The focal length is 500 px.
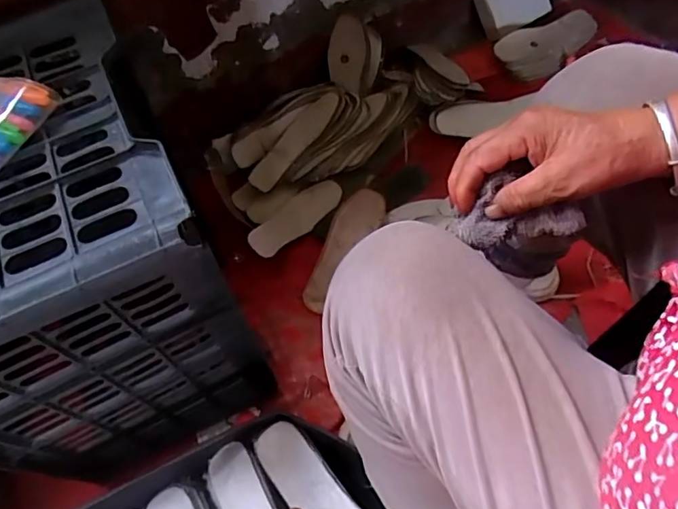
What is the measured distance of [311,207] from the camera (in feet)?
2.87

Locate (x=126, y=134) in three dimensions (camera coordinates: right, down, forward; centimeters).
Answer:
(-17.4, -9.8, 38.5)

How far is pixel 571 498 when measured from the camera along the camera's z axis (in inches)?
11.83

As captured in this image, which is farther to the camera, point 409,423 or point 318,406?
point 318,406

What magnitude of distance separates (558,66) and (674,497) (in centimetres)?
99.8

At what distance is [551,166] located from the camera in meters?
0.34

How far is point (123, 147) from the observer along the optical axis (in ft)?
1.25

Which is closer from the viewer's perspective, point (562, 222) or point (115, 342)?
point (562, 222)

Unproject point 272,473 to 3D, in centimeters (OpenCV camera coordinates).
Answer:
(-7.5, 23.9, 57.0)

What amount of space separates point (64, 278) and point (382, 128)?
685 mm

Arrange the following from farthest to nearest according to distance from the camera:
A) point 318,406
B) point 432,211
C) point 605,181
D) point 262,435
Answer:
point 432,211 → point 318,406 → point 262,435 → point 605,181

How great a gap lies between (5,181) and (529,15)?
108.0 centimetres

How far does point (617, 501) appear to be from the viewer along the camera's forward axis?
0.23m

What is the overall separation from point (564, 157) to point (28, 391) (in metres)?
0.45

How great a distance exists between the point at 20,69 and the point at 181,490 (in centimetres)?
47.8

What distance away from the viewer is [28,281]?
323 mm

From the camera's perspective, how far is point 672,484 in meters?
0.21

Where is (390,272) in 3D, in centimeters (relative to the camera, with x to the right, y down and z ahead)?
(3.3, 1.1, 34.1)

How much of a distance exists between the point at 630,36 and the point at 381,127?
0.59m

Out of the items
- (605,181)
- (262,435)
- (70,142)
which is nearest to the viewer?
(605,181)

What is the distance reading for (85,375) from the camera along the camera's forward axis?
0.44 m

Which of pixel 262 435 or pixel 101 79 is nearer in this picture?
pixel 101 79

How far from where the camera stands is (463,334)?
0.33m
